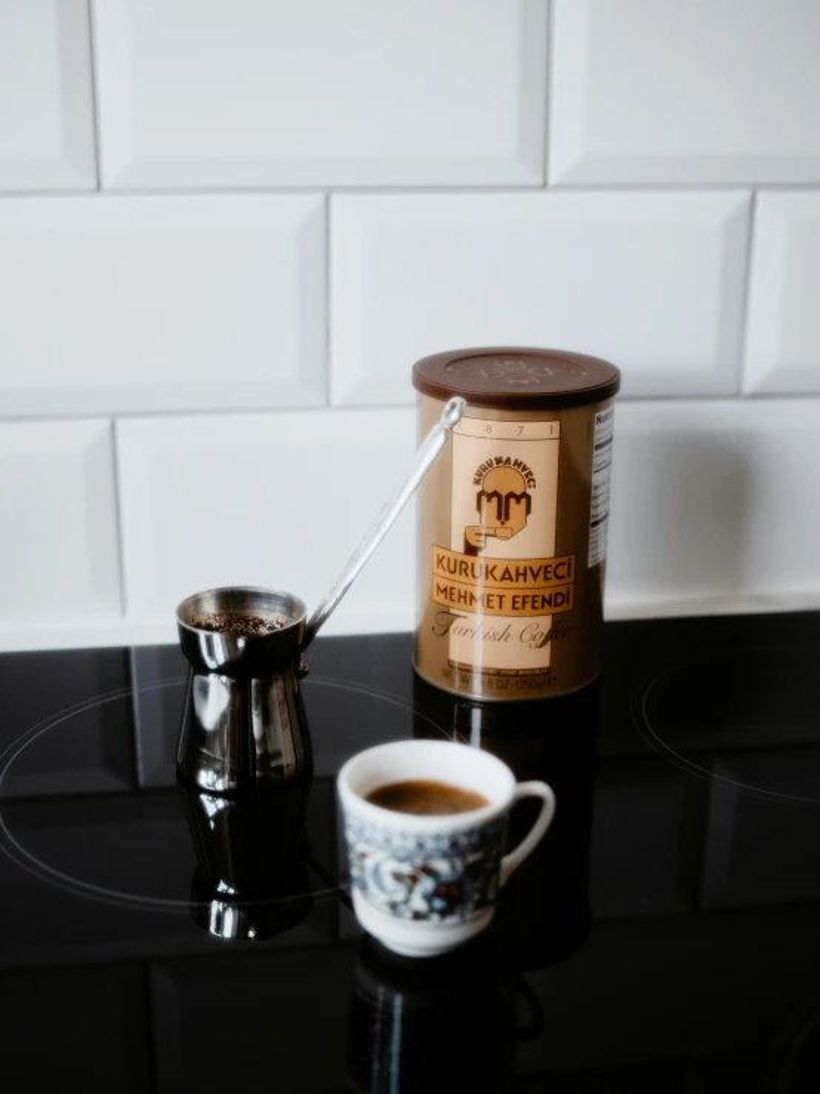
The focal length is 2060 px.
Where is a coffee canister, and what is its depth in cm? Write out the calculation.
Location: (514, 523)
Endpoints: (505, 697), (526, 351)
Size in pixels = sqrt((526 - 505)^2 + (697 - 351)^2) = 347 px
Physical size: about 13.8 cm
Distance = focal length * physical size / size in pixels = 2060 * 13.8 / 347 = 81.9 cm
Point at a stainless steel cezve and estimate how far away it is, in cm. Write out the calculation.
Location: (268, 665)
Endpoints: (188, 780), (452, 398)
Size in pixels = sqrt((452 - 188)^2 + (780 - 398)^2) = 464 px
Physical size: about 17.4 cm
Distance = focal length * physical size / size in pixels = 2060 * 17.4 / 464 = 77.2 cm
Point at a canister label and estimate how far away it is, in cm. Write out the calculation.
Location: (503, 548)
Endpoints: (498, 672), (506, 424)
Size in pixels = sqrt((506 - 498)^2 + (672 - 424)^2) = 248 px
Physical size: about 9.9 cm
Distance = focal length * physical size / size in pixels = 2060 * 9.9 / 248 = 82.2 cm
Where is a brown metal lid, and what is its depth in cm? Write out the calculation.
Location: (517, 378)
Endpoints: (413, 373), (619, 381)
Size in pixels = sqrt((619 - 413)^2 + (381 - 373)^2) = 206 px
Physical size: about 8.2 cm
Distance = focal length * physical size / size in pixels = 2060 * 8.2 / 206 = 82.0 cm
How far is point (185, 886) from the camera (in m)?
0.722
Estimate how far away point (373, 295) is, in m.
0.885
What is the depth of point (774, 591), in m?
0.972
